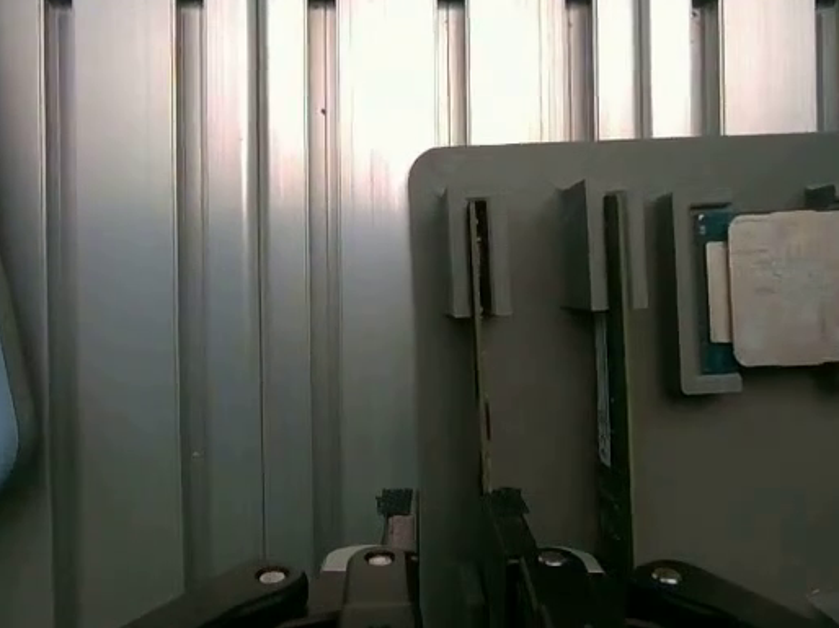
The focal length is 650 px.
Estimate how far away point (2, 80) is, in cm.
19.3
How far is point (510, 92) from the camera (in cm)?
19.8
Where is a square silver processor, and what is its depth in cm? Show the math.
Pixel: (797, 261)
Edges: (796, 211), (802, 364)
Span in the image = sqrt((802 - 796)**2 + (364 - 211)**2) = 153 px
Physical span ~ 4.3 cm
Distance from the camera = focal length * physical span / span in the image = 650 * 4.3 / 153 = 18.3 cm
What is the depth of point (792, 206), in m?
0.193
